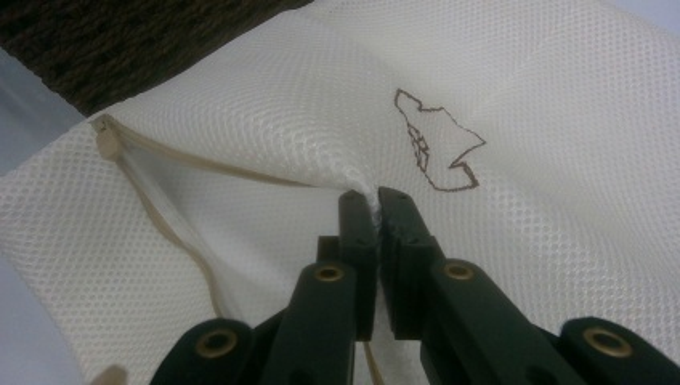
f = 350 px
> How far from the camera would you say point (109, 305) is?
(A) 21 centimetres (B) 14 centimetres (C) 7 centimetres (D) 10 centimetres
B
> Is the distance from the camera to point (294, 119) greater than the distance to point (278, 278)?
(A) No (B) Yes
A
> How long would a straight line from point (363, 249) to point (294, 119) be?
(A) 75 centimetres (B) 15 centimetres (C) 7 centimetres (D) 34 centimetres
C
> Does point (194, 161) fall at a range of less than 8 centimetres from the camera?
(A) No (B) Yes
A
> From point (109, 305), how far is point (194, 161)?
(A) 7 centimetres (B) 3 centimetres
A
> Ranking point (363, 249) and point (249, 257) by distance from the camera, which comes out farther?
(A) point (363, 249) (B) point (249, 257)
B
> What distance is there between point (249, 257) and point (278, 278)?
2 centimetres.
